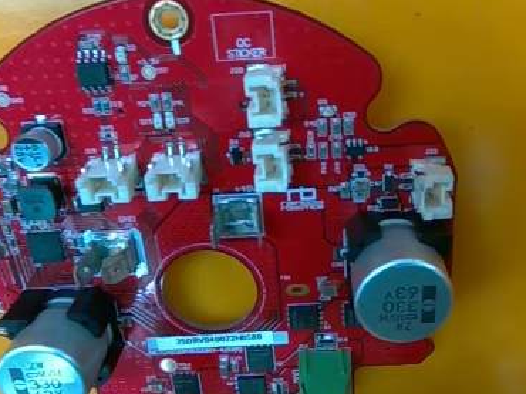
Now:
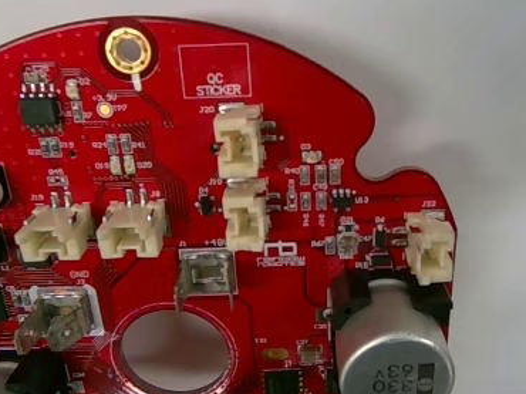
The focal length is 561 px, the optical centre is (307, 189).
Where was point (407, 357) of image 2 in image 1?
moved
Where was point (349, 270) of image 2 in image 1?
moved
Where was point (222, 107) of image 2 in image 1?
moved
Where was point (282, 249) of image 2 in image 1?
moved
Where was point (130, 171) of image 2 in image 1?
moved
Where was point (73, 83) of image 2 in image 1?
moved
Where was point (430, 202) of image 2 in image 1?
moved
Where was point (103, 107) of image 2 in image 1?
moved
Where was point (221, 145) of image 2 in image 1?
moved
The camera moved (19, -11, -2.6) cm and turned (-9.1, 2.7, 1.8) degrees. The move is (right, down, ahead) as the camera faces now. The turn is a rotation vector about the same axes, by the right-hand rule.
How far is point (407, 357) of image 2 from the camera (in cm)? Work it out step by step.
In image 1: it moved, so can't triangulate
Depth ~ 7.9 cm
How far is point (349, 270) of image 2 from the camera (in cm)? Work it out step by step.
In image 1: it moved, so can't triangulate
Depth ~ 9.1 cm
